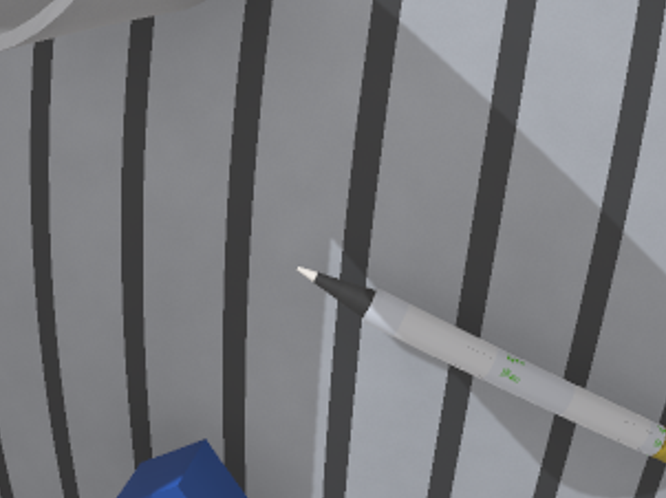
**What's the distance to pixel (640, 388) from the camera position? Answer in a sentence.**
From the viewpoint of this photo, pixel (640, 388) is 20.3 centimetres away.

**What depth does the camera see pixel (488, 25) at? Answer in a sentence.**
Pixel (488, 25) appears at a camera distance of 18.0 centimetres.

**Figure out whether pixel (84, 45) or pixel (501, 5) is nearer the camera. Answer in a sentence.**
Depth-wise, of pixel (501, 5) and pixel (84, 45), the nearer is pixel (501, 5).

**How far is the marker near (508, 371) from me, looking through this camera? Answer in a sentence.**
From the lens, the marker near (508, 371) is about 19.8 centimetres away.

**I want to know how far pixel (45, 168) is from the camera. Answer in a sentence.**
The scene depth at pixel (45, 168) is 21.9 centimetres.

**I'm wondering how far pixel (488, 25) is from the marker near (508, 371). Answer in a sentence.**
The real-world distance between the marker near (508, 371) and pixel (488, 25) is approximately 10.4 centimetres.

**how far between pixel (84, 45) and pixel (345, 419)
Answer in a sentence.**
Going straight from pixel (84, 45) to pixel (345, 419) covers 15.3 centimetres.

